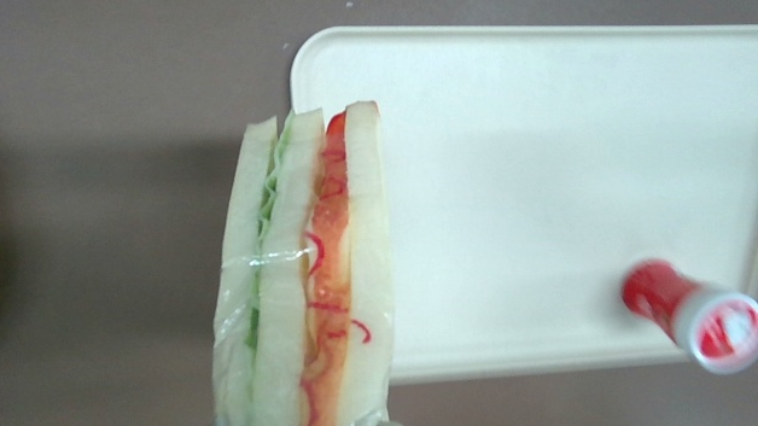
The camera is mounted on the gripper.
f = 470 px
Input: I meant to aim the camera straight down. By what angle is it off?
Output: 14°
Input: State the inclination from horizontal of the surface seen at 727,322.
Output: 6°
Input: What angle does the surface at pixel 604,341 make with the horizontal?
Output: 1°
